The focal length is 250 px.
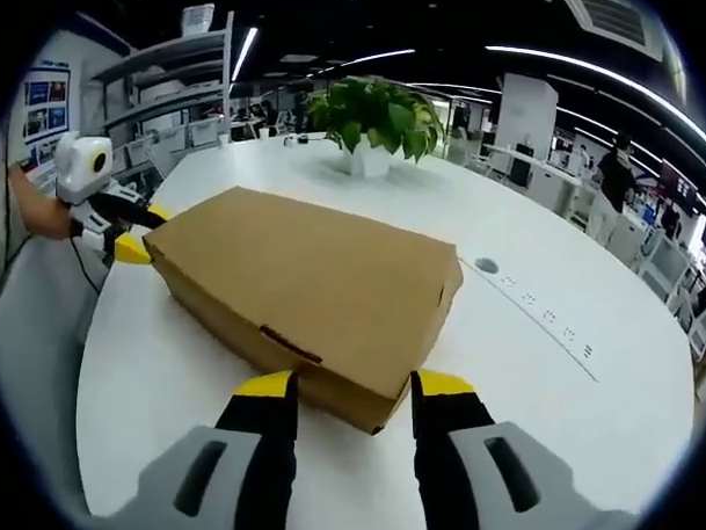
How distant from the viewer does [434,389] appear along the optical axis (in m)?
0.088

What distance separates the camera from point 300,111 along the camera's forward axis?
5.135 metres

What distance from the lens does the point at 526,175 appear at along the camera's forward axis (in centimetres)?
341.6

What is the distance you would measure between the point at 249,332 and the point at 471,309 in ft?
0.804

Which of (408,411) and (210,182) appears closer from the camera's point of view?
(408,411)

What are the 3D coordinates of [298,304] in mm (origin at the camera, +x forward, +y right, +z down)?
(138, -32, 23)

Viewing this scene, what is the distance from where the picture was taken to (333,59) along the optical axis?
183.96 inches

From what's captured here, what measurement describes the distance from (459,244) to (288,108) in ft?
21.164

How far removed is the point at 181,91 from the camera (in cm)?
204.7

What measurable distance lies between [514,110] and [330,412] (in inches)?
233.35

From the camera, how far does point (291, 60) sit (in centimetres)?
449.6

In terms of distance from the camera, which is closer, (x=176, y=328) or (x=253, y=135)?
(x=176, y=328)

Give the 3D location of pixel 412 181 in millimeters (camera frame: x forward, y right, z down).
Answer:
(659, 169, -240)

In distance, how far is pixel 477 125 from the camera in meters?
4.679

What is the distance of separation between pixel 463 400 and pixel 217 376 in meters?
0.204

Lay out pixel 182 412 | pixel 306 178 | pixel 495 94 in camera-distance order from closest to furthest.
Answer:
1. pixel 182 412
2. pixel 306 178
3. pixel 495 94

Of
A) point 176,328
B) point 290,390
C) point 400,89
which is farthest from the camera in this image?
point 400,89

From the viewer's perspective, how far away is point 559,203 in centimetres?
201.1

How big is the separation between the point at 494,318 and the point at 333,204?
14.47 inches

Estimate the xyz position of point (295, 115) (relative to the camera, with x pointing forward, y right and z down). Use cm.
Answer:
(509.7, -142.7, -368.6)

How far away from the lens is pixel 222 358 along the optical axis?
0.651ft

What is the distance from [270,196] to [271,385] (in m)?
0.225
